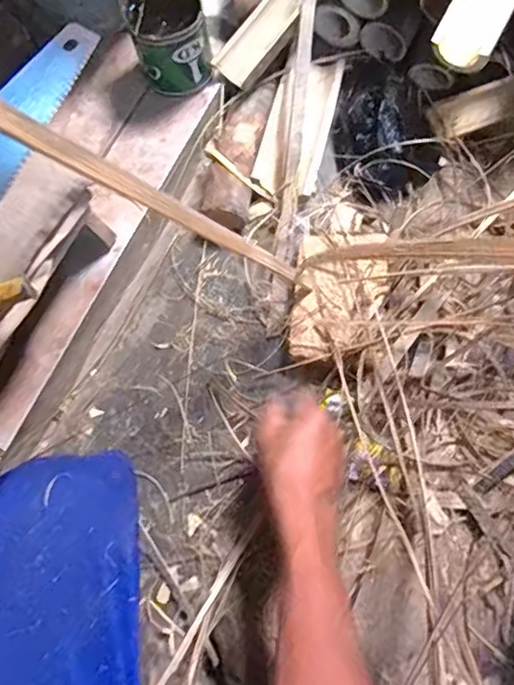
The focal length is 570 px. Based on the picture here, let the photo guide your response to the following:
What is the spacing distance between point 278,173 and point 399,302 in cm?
23.7

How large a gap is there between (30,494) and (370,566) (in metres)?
0.364

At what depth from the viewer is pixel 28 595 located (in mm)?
443

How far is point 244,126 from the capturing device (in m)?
0.743

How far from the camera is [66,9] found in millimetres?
705

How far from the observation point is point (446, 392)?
0.650m

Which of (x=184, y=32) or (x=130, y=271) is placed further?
(x=130, y=271)

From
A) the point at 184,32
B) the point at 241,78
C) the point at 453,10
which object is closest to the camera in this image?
the point at 453,10

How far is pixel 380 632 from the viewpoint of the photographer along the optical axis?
646mm

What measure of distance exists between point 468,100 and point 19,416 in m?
0.688

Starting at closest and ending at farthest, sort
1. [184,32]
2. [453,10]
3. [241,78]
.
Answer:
[453,10] < [184,32] < [241,78]

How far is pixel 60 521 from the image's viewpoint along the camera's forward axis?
18.20 inches

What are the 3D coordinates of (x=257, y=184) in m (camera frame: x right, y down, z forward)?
(0.002, -0.208, 0.729)

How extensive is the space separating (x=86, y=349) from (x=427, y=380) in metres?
0.412

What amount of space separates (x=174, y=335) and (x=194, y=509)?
20.5cm

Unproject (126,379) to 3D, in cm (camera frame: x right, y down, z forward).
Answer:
(-15.7, 4.1, 73.5)

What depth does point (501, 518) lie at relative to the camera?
0.646 metres

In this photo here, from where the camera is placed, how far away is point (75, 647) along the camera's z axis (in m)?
0.448

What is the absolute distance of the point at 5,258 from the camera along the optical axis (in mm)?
557

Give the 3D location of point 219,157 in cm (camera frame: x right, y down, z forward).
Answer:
(-4.9, -24.7, 73.9)

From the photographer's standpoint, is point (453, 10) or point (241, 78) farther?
point (241, 78)

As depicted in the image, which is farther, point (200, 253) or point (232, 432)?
point (200, 253)

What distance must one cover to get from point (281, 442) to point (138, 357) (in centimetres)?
26.5
